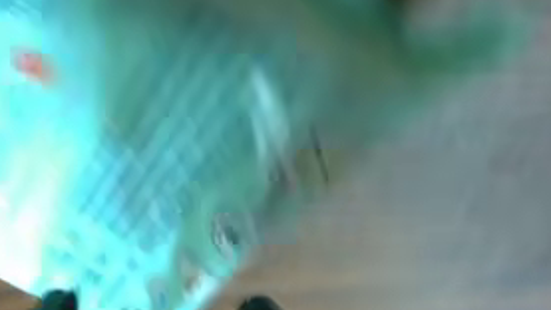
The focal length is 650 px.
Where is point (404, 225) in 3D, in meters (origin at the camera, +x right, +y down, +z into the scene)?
(0.025, 0.014, 0.136)

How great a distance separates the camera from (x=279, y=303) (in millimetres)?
160

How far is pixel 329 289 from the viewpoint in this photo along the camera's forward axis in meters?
0.15

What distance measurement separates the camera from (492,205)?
0.424 ft

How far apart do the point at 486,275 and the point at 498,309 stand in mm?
11

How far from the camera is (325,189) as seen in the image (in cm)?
13.3

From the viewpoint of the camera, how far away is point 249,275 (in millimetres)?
155

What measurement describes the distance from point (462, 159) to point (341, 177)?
0.072 feet

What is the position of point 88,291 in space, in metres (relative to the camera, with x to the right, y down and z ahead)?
(-0.039, 0.028, 0.133)

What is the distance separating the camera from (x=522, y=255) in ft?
0.45

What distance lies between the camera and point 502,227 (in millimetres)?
132

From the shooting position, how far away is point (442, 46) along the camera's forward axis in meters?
0.11

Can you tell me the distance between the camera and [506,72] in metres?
0.11

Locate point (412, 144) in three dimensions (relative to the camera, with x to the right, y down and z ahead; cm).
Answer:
(2.4, -0.2, 12.2)
